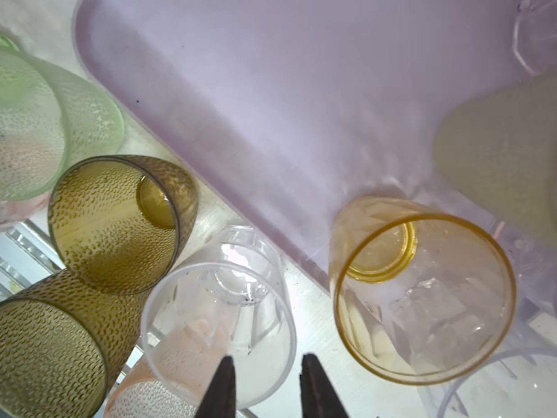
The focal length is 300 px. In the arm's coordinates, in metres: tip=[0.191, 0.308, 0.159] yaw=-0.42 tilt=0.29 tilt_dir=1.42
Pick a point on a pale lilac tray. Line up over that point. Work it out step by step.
Pale lilac tray: at (291, 49)
Spot straight below the gripper: (275, 231)
Offset right in the image ≈ 0.010 m
Offset up in the image ≈ 0.122 m
Image right, in the arm's axes = (cos(yaw), sin(yaw)) = (cos(-0.42), sin(-0.42)) = (0.913, -0.408)
Image up, in the arm's axes = (-sin(yaw), cos(yaw)) = (0.408, 0.913)
Move = offset right * image right + offset up * image up = 0.010 * (0.913, -0.408) + 0.122 * (0.408, 0.913) = (0.059, 0.107) m
New position = tip + move = (0.191, 0.308) + (0.059, 0.107) = (0.250, 0.415) m
Distance to move = sqrt(0.059^2 + 0.107^2) = 0.122 m
Lined up already (within 0.02 m)? 0.122 >= 0.02, so no
